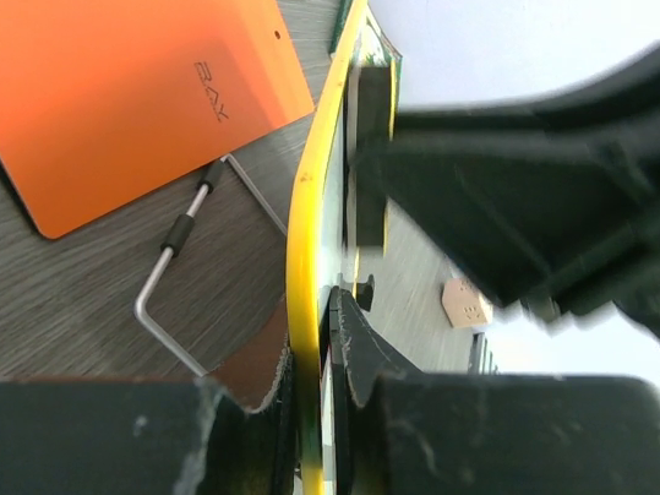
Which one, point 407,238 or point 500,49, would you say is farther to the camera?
point 500,49

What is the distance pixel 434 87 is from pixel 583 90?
1.989ft

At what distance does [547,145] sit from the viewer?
0.500 ft

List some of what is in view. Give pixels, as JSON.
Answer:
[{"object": "wire stand", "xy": [180, 232]}]

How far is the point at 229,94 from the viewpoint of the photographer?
337mm

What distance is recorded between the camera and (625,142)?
0.466 feet

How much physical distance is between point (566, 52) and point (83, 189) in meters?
0.691

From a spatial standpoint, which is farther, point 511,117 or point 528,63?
point 528,63

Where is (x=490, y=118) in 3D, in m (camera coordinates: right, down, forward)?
(0.063, -0.051, 0.188)

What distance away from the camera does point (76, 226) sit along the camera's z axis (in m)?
0.211

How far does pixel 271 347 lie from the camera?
0.315ft

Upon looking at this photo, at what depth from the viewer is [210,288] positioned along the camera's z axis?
10.99 inches

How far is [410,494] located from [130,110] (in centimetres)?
26.2

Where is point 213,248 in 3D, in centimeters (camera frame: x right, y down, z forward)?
(-7.1, 0.0, 29.2)

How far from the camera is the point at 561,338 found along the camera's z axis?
0.846 m

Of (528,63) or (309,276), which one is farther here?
(528,63)

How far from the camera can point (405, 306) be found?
1.843 feet

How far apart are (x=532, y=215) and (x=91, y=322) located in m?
0.183
